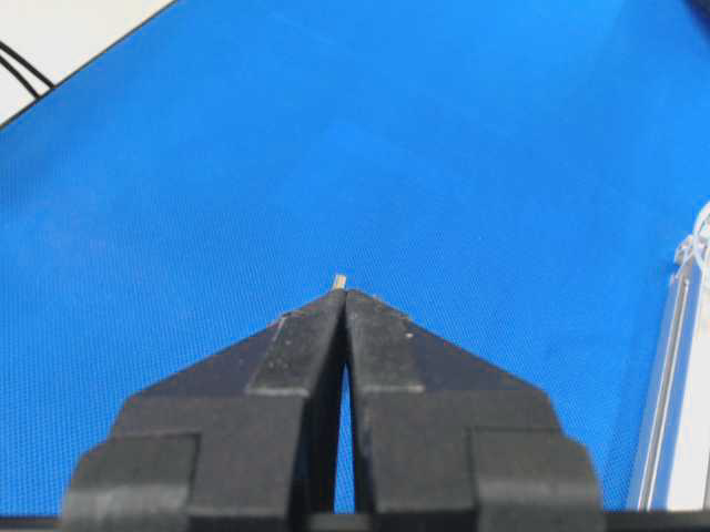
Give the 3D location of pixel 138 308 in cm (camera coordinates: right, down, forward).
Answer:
(-7.5, 1.2, 25.4)

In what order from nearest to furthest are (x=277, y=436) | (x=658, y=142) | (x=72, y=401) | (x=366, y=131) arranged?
(x=277, y=436)
(x=72, y=401)
(x=366, y=131)
(x=658, y=142)

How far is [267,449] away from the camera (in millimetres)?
81

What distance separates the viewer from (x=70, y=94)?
0.313 m

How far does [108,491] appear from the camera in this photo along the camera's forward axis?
78 mm

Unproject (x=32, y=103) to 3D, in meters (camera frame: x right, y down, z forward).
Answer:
(-0.135, -0.073, 0.306)

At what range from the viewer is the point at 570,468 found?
0.079 meters

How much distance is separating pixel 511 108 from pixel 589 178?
0.057 m

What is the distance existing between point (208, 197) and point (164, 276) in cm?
4.4

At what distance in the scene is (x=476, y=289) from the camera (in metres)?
0.295

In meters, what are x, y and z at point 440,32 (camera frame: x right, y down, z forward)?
(0.052, -0.139, 0.410)

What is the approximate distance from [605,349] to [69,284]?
206 mm

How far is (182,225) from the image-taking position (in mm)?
282

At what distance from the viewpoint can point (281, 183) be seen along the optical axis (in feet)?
1.011

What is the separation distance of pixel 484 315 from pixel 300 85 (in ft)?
0.487

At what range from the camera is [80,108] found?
30.9cm

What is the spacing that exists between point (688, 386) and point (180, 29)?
28.0cm

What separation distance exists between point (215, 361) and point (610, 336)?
0.745 ft

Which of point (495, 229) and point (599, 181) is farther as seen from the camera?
point (599, 181)

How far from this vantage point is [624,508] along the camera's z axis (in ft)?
0.813

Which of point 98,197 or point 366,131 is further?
point 366,131

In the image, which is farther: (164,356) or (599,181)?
(599,181)

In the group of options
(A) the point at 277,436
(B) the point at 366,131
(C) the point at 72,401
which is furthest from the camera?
(B) the point at 366,131
